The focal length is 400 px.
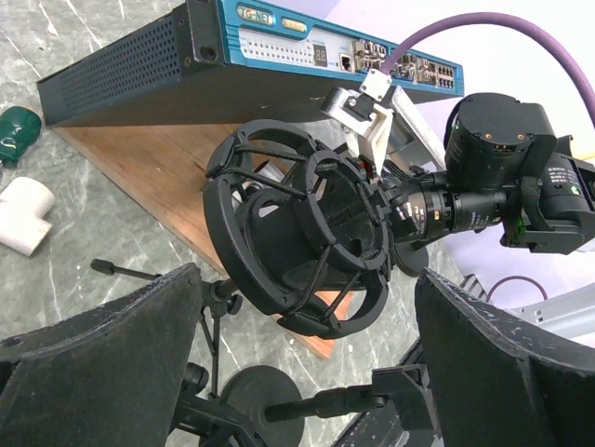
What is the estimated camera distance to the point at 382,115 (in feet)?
1.003

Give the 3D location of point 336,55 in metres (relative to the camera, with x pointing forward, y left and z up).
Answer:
(0.330, -0.032, 0.138)

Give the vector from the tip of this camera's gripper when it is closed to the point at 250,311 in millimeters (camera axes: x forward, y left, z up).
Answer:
(359, 62, -92)

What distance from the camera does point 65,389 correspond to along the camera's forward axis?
73 mm

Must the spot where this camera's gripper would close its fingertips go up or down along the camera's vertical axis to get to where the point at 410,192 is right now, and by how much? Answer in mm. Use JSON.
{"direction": "up", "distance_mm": 44}

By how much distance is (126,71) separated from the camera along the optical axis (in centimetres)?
31.0

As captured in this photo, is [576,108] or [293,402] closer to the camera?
[293,402]

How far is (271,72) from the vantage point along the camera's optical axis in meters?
0.280

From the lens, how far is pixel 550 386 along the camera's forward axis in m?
0.057

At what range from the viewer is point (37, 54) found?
1.574 feet

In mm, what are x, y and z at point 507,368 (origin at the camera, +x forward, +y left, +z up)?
(71, -39, -27)

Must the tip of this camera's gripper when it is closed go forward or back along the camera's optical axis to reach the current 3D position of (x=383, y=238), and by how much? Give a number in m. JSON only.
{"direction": "forward", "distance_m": 0.157}

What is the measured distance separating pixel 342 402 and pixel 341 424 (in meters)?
0.205

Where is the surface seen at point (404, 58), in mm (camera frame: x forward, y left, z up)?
(416, -113, 174)

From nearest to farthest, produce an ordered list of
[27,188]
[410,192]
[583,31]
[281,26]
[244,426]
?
[244,426] < [281,26] < [410,192] < [27,188] < [583,31]

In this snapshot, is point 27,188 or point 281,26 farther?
point 27,188

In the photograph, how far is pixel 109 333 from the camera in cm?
8.8

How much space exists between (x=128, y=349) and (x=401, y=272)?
2.265 feet

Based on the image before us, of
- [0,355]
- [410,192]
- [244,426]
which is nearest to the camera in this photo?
[0,355]

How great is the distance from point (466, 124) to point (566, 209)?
111 millimetres

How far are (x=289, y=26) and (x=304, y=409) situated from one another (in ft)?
1.096

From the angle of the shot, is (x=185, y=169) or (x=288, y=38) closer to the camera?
(x=288, y=38)

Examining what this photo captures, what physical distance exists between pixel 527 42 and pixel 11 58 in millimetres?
809

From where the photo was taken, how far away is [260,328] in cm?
50.7

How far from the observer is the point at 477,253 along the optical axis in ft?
2.952

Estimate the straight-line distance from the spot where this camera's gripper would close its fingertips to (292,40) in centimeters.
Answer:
20.4

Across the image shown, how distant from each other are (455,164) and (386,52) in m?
0.152
